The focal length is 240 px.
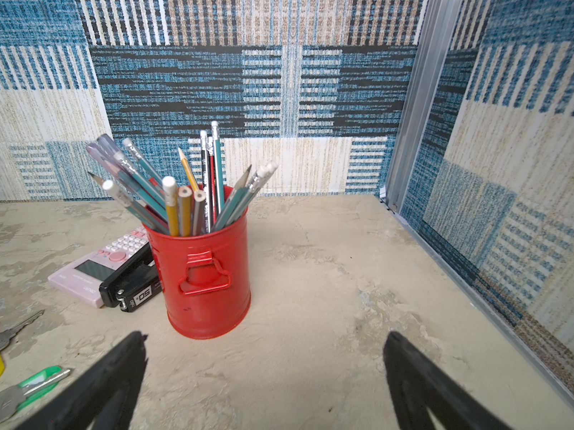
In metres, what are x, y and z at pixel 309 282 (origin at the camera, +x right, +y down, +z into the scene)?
(0.026, 0.078, 0.306)

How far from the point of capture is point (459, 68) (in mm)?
388

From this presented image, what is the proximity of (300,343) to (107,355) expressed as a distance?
0.633 feet

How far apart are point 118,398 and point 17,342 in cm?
25.2

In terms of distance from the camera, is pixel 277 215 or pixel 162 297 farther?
pixel 277 215

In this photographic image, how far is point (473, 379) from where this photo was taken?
0.226 m

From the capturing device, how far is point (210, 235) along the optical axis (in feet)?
0.587

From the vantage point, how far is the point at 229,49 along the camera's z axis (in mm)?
398

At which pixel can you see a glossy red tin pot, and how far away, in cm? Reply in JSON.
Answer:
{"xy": [208, 275], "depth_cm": 19.6}

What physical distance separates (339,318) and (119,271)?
9.66 inches

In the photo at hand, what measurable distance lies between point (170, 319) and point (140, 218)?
0.120m

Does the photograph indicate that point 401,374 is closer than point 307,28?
Yes

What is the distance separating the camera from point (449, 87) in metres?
0.407

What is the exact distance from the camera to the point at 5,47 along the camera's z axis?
348 mm

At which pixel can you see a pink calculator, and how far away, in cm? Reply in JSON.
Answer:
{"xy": [92, 268], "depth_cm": 27.4}

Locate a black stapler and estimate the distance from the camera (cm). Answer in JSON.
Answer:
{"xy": [133, 288], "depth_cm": 24.3}

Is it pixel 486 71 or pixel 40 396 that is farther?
pixel 486 71

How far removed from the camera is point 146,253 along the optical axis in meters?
0.288

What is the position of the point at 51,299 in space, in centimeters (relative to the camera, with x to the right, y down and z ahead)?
(-27.0, 9.1, 25.4)

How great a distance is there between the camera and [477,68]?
0.357 m
